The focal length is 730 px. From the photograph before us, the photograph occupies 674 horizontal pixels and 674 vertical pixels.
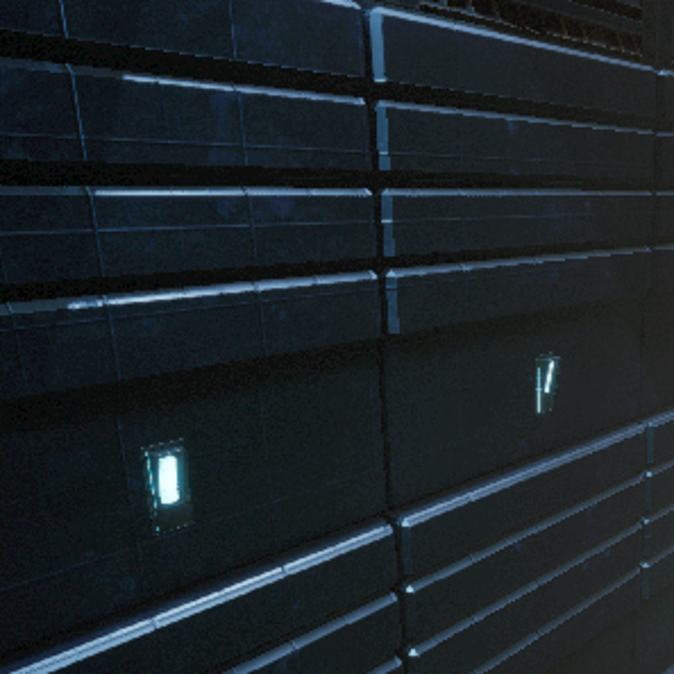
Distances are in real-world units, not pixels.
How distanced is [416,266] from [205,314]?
9.37 ft

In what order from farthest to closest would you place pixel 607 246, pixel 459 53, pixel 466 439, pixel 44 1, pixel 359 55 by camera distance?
pixel 607 246
pixel 466 439
pixel 459 53
pixel 359 55
pixel 44 1

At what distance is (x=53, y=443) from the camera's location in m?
6.85

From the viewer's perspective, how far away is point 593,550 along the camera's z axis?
11.8m

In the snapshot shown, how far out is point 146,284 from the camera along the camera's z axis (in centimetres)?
726

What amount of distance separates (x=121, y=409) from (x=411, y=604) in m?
4.65

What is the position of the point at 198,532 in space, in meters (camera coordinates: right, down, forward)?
(-1.40, 2.08, 7.70)

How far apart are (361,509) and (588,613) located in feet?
18.6

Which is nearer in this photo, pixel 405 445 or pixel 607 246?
pixel 405 445

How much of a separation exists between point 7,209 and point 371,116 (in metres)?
4.01

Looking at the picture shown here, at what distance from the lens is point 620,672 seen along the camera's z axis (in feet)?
42.8

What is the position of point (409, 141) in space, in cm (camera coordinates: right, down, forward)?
(91, -222, 872)

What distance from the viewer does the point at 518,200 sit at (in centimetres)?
990

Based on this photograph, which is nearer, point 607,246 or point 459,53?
point 459,53

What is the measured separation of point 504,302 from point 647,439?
4.94m

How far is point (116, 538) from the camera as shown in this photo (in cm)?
721

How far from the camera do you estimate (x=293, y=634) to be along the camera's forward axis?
27.6 feet

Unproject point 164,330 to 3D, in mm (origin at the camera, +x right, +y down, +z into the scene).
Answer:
(-1550, -14, 7153)

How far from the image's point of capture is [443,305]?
9223mm

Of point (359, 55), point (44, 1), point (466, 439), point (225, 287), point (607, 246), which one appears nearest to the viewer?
point (44, 1)

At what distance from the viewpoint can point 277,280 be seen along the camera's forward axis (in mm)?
7905

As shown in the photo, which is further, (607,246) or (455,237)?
(607,246)

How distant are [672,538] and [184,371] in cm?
1082
